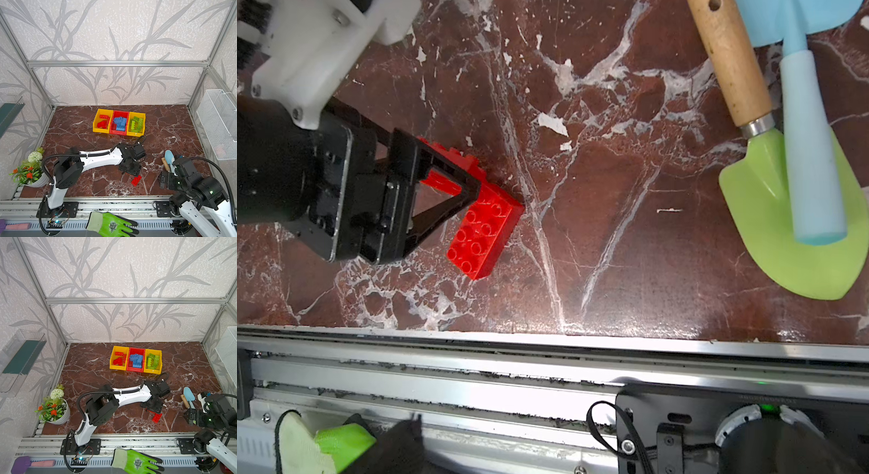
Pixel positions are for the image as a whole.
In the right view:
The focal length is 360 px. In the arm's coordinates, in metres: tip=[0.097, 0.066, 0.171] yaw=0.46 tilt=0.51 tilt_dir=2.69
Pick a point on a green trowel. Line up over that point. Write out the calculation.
Green trowel: pixel (770, 218)
Going straight down, the gripper lands at: (670, 291)
Gap right in the image ≈ 0.062 m
Gap up in the image ≈ 0.048 m
Image right, in the arm's axes = (cos(yaw), sin(yaw)) = (cos(0.46), sin(0.46)) = (0.896, 0.444)
Image up, in the arm's axes = (-sin(yaw), cos(yaw)) = (-0.444, 0.896)
Move = gap right · image right + gap up · image up = 0.062 · (0.896, 0.444) + 0.048 · (-0.444, 0.896) = (0.034, 0.071) m
New position = tip + move = (0.097, 0.066) + (0.034, 0.071) = (0.131, 0.137) m
Distance to move = √(0.034² + 0.071²) = 0.079 m
Already lined up (within 0.02 m)? 0.079 ≥ 0.02, so no
